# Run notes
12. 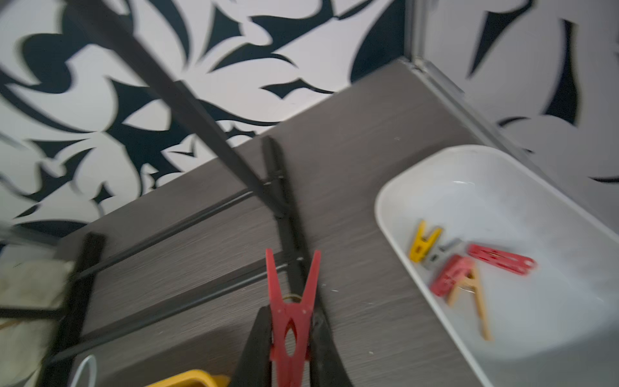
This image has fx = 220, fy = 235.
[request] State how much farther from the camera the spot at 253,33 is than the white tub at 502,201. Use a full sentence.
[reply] The distance from the camera to the spot at 253,33 exceeds that to the white tub at 502,201 by 0.135m.
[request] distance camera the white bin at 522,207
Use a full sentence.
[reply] From the viewpoint of this photo, the white bin at 522,207 is 0.259m away.
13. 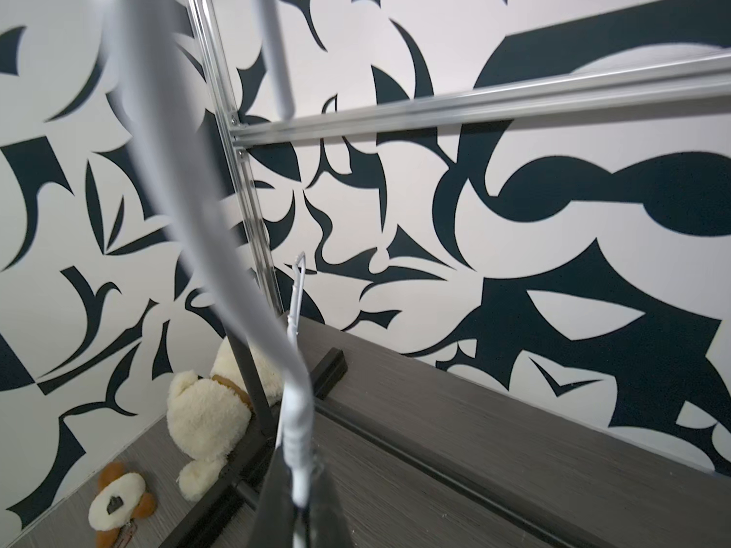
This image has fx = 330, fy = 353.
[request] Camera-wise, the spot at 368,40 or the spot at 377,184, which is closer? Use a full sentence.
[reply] The nearer to the camera, of the spot at 368,40 and the spot at 377,184, is the spot at 368,40.
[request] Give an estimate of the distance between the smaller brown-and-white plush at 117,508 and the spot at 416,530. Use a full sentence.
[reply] The vector from the smaller brown-and-white plush at 117,508 to the spot at 416,530 has a length of 0.398m.
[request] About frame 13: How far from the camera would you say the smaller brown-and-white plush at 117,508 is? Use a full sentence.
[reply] The estimated depth of the smaller brown-and-white plush at 117,508 from the camera is 0.395m.
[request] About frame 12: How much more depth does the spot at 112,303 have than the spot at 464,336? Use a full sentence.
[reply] Relative to the spot at 464,336, the spot at 112,303 is further back by 0.246m.
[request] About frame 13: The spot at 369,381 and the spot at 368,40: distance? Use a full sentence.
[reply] The spot at 369,381 and the spot at 368,40 sit about 0.499m from each other.
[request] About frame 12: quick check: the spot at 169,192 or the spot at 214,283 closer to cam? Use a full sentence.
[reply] Comparing the spot at 169,192 and the spot at 214,283, the smaller distance from the camera belongs to the spot at 214,283.
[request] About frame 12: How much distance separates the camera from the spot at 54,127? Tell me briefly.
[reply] The camera is separated from the spot at 54,127 by 0.460m.
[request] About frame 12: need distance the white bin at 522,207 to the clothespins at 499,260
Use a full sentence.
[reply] The clothespins at 499,260 lie at a distance from the white bin at 522,207 of about 0.066m.
